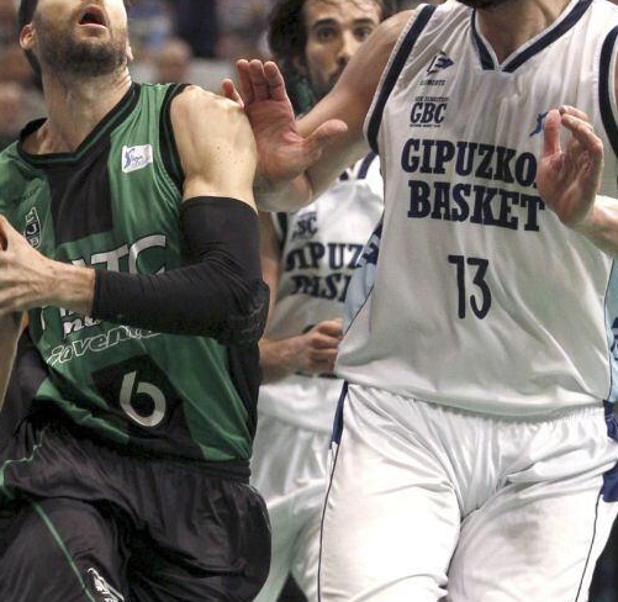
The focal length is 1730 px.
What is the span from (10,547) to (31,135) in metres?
1.02

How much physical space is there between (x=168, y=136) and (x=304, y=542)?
1.80 meters

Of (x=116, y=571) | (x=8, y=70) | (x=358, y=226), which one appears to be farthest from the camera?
(x=8, y=70)

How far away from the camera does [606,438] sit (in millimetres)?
4000

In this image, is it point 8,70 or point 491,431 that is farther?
point 8,70

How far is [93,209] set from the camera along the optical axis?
385 centimetres

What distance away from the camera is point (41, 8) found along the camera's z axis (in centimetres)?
401

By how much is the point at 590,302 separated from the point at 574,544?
0.54m

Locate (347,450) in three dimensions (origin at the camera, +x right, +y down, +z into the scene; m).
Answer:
(0.09, 0.34, 3.98)

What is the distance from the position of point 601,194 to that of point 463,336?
0.45 meters

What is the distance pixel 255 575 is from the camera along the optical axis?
3.88m

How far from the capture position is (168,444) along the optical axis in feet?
12.4

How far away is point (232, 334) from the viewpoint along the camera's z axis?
142 inches

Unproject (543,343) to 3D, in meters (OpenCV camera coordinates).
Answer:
(0.53, 0.10, 3.91)

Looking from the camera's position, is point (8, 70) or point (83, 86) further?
point (8, 70)

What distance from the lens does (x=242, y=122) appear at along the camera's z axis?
3.93 metres

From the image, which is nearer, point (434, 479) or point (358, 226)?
point (434, 479)

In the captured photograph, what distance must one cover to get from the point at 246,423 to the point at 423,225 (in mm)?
611

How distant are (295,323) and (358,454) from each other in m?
1.45

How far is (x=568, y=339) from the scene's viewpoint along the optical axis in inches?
155

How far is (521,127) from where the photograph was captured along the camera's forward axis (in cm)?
391

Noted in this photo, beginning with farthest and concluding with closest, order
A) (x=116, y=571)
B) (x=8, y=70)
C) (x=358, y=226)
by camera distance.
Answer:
(x=8, y=70)
(x=358, y=226)
(x=116, y=571)

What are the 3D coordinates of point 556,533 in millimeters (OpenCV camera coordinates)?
(546, 512, 3834)
